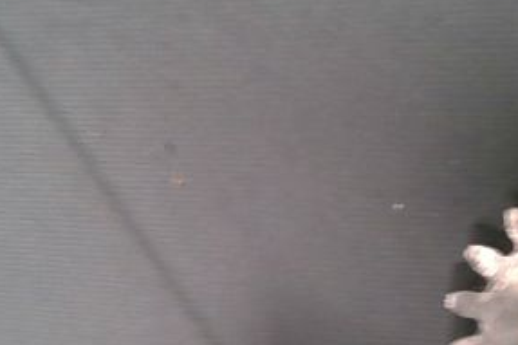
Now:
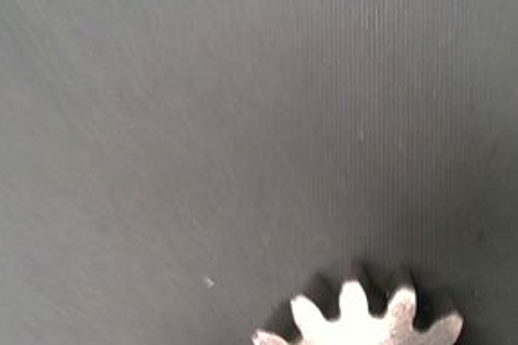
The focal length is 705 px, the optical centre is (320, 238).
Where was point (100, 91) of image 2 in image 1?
[283, 19]
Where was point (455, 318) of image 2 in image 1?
out of view
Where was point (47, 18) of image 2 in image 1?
out of view
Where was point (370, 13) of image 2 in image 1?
out of view
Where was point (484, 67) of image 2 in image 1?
out of view
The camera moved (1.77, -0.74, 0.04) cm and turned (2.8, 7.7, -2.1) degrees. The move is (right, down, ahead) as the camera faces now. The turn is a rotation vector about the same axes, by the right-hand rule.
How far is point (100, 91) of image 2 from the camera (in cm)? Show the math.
Match in image 1: (283, 19)
Lens distortion: small
Without the rotation = (283, 19) rotated by (-2.8, -7.7, 2.1) degrees = (195, 50)
Disparity in x = 195 - 100 = 95 px
Pixels from centre = 195 - 320 = -125 px
Depth = (focal length * move right - pixels from centre * move ahead) / disparity = (705 * 1.77 - (-125) * 0.04) / 95 = (1247.85 - (-5)) / 95 = 1252.85 / 95 = 13.2 cm
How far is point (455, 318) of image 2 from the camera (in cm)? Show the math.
Match in image 1: out of view, so can't triangulate
Depth ~ 10.5 cm
